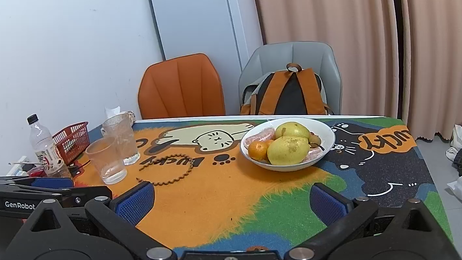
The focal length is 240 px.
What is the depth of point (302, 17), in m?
1.500
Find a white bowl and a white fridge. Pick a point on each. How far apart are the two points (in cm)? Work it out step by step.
White bowl: at (322, 130), depth ~ 52.6 cm
White fridge: at (205, 6), depth ~ 122.5 cm
Offset in the image plane ~ 75.2 cm
Depth offset = 122.5 - 52.6 = 69.9 cm
Straight-line distance = sqrt(offset in the image plane**2 + depth offset**2) = sqrt(75.2**2 + 69.9**2) = 102.7 cm
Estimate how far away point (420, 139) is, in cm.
151.4
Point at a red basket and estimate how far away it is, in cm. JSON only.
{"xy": [71, 140], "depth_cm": 73.3}
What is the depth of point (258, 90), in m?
1.027
